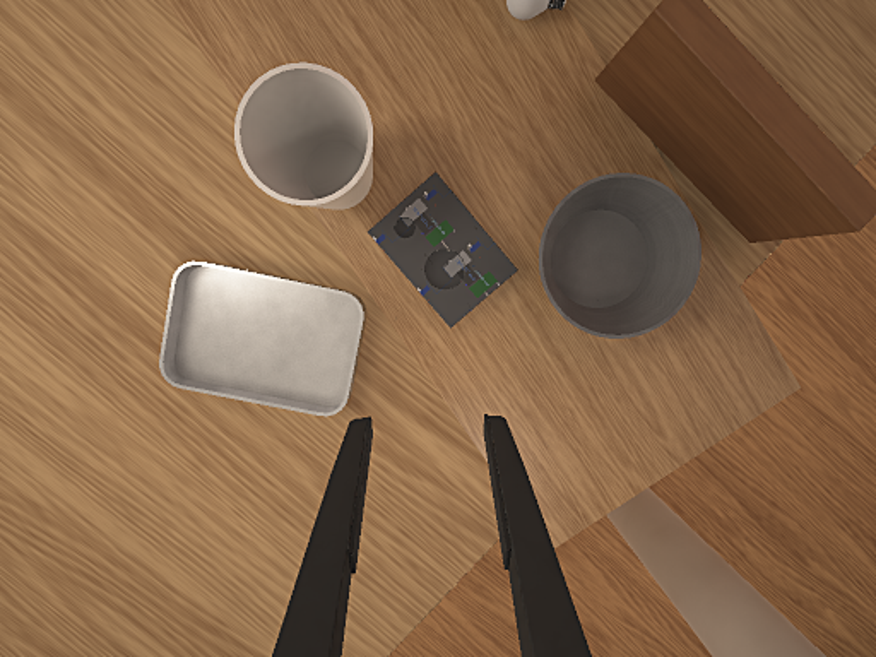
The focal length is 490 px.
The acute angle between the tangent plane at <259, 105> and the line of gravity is 7°.
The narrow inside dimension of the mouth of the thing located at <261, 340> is 9.1 cm.
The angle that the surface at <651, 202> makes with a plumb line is 21°.
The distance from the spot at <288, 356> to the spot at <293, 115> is 17.6 cm.
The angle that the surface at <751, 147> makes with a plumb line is 0°.
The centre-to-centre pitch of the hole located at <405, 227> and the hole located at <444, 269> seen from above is 4.3 cm.
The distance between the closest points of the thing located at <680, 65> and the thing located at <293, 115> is 16.7 cm.
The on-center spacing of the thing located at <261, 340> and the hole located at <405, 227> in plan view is 13.6 cm.
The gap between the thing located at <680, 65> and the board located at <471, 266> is 13.4 cm.
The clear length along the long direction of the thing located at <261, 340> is 13.7 cm.
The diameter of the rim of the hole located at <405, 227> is 1.6 cm.
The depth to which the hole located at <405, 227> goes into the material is 0.6 cm.
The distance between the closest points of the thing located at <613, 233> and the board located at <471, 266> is 2.1 cm.
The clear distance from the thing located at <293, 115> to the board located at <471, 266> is 2.0 cm.
